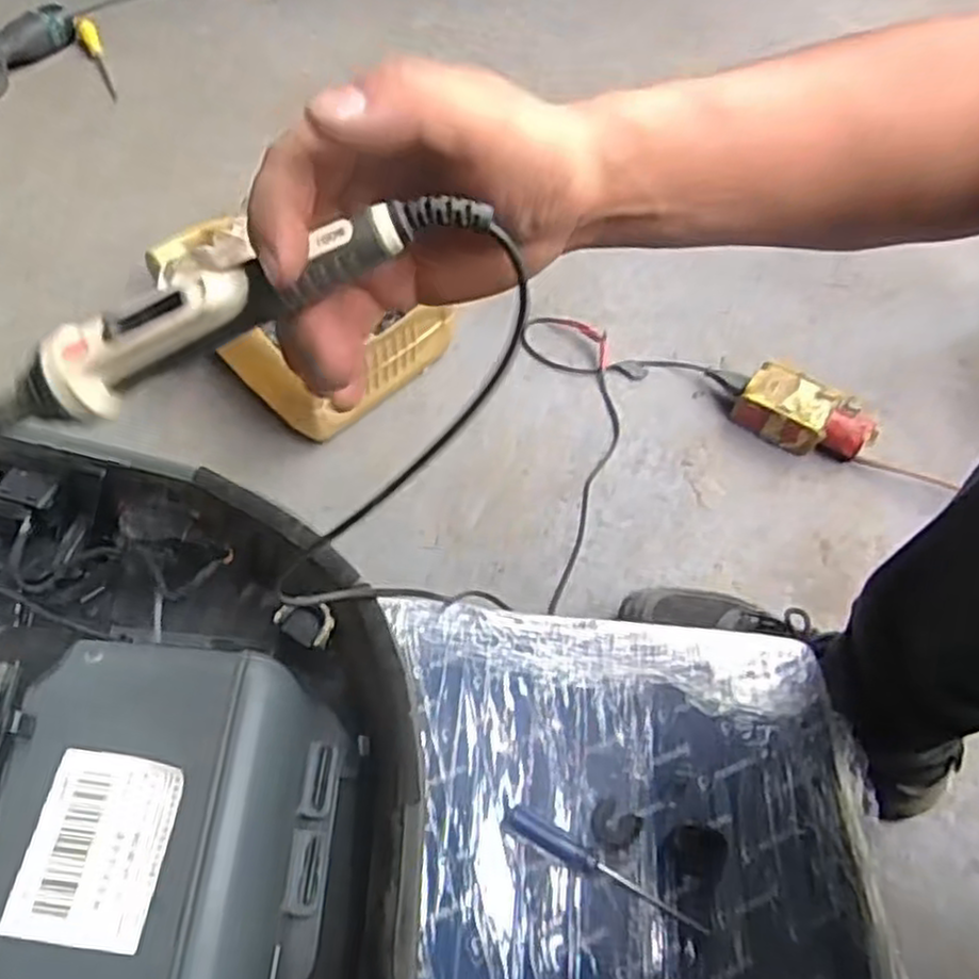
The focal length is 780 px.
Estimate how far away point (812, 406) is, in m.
0.77
